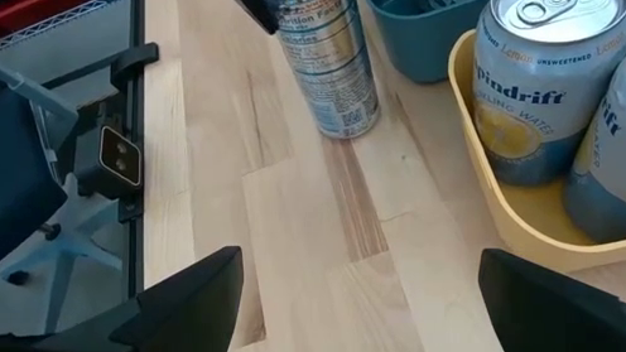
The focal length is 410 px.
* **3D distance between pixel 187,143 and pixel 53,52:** 76 inches
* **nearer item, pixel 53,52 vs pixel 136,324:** pixel 136,324
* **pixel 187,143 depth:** 15 inches
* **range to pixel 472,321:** 9 inches
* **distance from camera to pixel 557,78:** 7 inches
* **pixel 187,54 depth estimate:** 17 inches
